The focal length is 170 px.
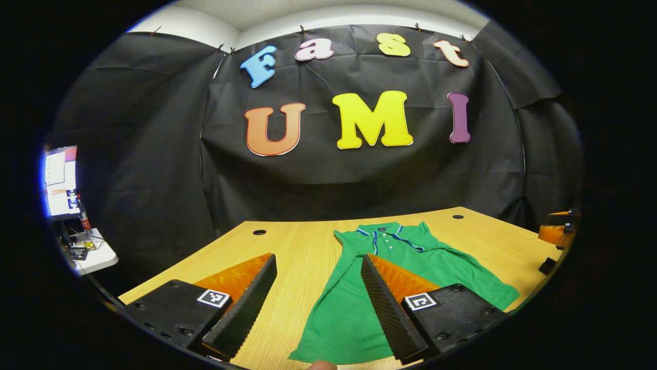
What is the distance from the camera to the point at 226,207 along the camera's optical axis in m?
0.759

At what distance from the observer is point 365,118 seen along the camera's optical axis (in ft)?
2.022

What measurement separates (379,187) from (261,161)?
529 mm

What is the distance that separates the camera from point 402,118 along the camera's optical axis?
0.589m

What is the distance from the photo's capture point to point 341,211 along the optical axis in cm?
70.6

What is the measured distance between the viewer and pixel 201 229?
2.286ft

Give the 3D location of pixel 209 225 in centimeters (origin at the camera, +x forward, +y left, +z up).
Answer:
(75.8, 68.7, -25.5)

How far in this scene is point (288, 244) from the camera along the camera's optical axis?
0.476 meters

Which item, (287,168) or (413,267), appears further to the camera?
(287,168)

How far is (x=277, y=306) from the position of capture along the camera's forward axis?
0.719ft

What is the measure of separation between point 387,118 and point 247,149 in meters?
0.648

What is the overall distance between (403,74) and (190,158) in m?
1.160

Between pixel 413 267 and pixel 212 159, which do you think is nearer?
pixel 413 267

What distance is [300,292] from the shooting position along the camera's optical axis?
262mm

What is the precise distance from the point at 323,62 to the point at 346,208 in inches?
31.99

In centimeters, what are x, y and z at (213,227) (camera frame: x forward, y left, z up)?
(78.5, 67.7, -27.1)

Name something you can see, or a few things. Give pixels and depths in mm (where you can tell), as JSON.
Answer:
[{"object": "lit monitor", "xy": [58, 180]}, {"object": "green polo shirt", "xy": [405, 262], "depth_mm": 310}, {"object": "wooden table", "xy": [287, 246], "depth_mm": 463}]

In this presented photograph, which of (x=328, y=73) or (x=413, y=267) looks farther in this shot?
(x=328, y=73)
